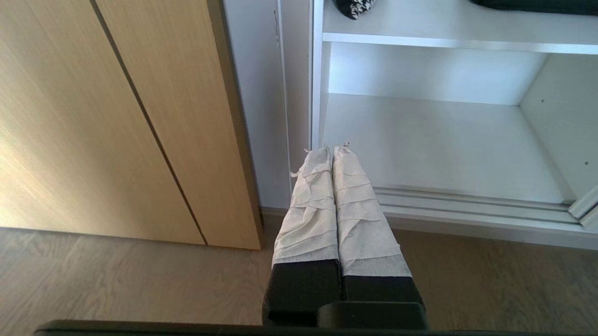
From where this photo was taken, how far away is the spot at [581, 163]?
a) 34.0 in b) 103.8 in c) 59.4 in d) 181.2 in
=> a
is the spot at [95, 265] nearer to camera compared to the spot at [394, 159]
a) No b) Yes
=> b
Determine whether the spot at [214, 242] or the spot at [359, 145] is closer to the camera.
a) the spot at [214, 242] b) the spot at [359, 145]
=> a
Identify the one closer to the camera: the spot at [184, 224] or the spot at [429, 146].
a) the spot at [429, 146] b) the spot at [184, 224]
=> b
